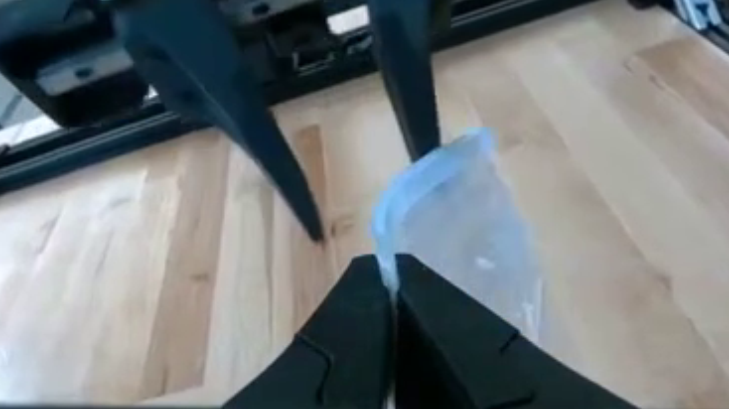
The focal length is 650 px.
Distance of the spot at pixel column 114, row 288 from the lens?
A) 13.6 cm B) 48.7 cm C) 25.8 cm
B
Checking: how far is the spot at pixel column 114, row 288 from the spot at pixel column 338, row 269?
A) 11.0 cm B) 6.6 cm C) 18.4 cm
C
The spot at pixel column 310, row 294 and the spot at pixel column 583, row 356: distance?
A) 28.5 cm B) 17.0 cm
B
the depth at the spot at pixel column 338, row 269?
A) 19.9 cm B) 43.2 cm
B
